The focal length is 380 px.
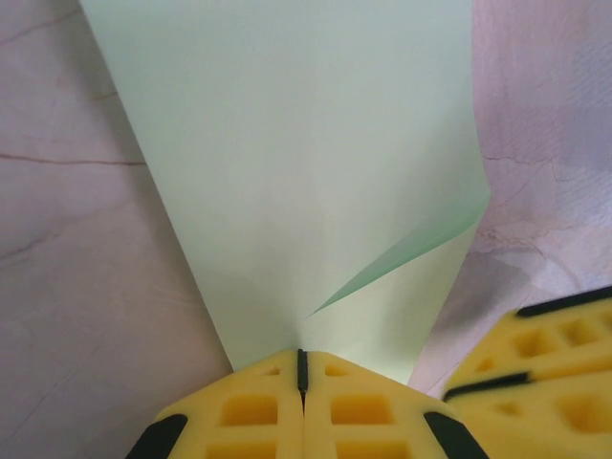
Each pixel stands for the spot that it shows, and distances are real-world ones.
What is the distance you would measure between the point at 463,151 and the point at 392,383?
0.252 feet

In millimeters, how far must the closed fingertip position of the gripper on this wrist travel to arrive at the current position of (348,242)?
34

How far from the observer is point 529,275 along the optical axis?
180mm

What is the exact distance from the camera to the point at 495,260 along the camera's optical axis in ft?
0.496

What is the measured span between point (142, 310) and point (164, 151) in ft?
0.092

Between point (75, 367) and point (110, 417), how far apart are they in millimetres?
13

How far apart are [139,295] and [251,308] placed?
0.080ft

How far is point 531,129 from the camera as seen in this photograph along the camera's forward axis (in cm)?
14.0

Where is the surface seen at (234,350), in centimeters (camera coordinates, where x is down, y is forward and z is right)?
(2.6, 8.1, -1.4)

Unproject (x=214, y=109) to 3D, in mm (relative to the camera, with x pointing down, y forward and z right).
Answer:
(-21, 65, -15)

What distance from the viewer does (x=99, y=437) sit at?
2.66 inches

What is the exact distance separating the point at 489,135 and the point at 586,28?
0.072 metres

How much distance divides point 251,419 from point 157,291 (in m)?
0.030

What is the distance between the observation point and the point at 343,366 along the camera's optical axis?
0.261 ft

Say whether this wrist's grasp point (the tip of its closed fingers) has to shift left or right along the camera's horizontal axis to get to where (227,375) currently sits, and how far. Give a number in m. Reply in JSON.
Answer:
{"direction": "left", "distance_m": 0.017}

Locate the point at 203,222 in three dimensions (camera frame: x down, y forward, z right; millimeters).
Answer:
(-2, 69, -18)

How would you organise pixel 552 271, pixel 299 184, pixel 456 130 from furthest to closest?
pixel 552 271 → pixel 456 130 → pixel 299 184

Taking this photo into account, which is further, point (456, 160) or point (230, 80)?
point (456, 160)

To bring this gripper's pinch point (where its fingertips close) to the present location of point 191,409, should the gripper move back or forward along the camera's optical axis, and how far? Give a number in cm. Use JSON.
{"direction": "back", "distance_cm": 2.9}

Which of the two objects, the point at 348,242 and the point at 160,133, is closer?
the point at 160,133

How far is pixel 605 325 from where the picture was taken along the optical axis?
96 mm

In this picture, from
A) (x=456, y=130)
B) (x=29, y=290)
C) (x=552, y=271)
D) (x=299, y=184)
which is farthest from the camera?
(x=552, y=271)

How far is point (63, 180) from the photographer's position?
0.176 feet

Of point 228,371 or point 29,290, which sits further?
point 228,371

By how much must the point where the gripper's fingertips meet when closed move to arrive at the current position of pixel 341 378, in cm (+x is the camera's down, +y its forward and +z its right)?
(-0.6, -1.8, 0.7)

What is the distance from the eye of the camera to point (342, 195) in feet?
0.291

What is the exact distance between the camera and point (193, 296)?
0.072 metres
